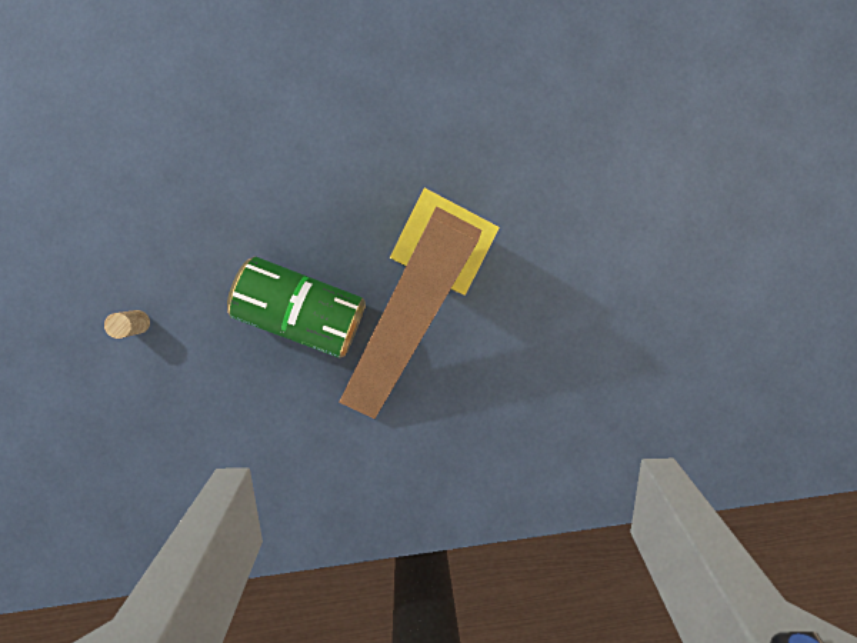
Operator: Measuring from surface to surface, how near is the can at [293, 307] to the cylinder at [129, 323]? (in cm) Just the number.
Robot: 9.4
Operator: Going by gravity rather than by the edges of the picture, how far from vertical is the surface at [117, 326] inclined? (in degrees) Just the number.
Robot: 90
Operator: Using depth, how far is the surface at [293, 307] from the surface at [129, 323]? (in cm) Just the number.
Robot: 16.7
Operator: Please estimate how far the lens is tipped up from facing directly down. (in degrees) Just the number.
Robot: 6
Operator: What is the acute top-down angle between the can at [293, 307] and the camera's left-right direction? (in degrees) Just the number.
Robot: 21
